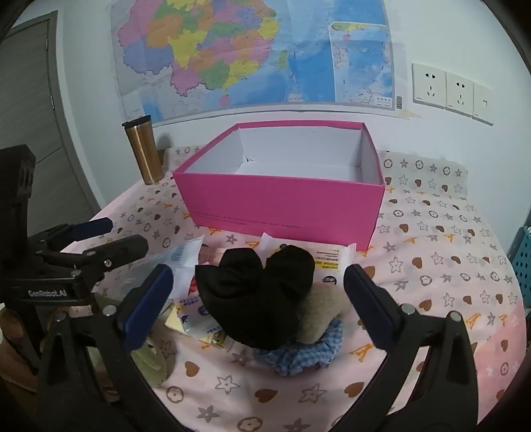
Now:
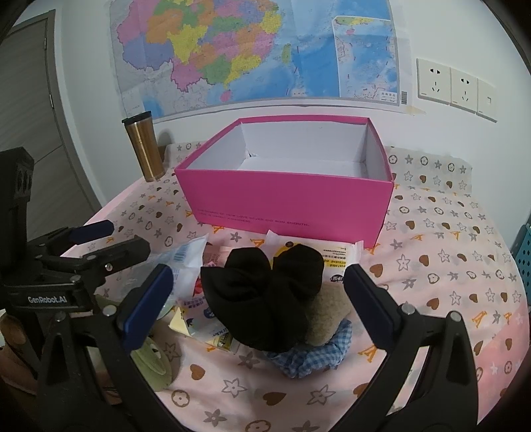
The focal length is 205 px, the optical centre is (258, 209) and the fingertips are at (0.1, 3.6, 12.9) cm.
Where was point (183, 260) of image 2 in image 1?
[179, 260]
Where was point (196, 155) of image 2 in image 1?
[194, 159]
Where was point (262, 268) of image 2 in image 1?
[254, 268]
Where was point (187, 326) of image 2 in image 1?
[182, 323]
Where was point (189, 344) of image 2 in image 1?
[185, 342]
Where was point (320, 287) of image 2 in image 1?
[311, 287]
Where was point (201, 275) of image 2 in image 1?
[196, 274]
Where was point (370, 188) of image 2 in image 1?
[362, 192]
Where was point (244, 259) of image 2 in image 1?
[237, 259]
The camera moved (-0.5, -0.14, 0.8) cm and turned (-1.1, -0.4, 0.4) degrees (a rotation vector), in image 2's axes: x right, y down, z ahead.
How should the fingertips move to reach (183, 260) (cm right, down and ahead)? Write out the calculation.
In image 1: (179, 260)
Lens distortion: small
Without the rotation = (179, 260) rotated by (1.1, 0.4, -0.4) degrees = (181, 256)
Shift in y = 256 - 260 = -4 px, too small to triangulate
Depth by eye: about 19.8 cm
Right of the camera: about -7.8 cm
Down from the camera: about 5.3 cm
Offset = (right, down, depth) - fingertips = (-7.8, 5.3, 19.8) - (0.1, 3.6, 12.9) = (-7.9, 1.7, 6.9) cm
Between the fingers? no
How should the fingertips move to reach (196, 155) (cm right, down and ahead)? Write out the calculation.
In image 1: (194, 159)
Lens distortion: small
Without the rotation = (194, 159) rotated by (1.1, 0.4, -0.4) degrees = (195, 155)
Shift in x = 195 - 196 = -1 px, too small to triangulate
Depth by eye: about 32.8 cm
Right of the camera: about -10.6 cm
Down from the camera: about -9.1 cm
Offset = (right, down, depth) - fingertips = (-10.6, -9.1, 32.8) - (0.1, 3.6, 12.9) = (-10.7, -12.7, 19.9) cm
Between the fingers? no
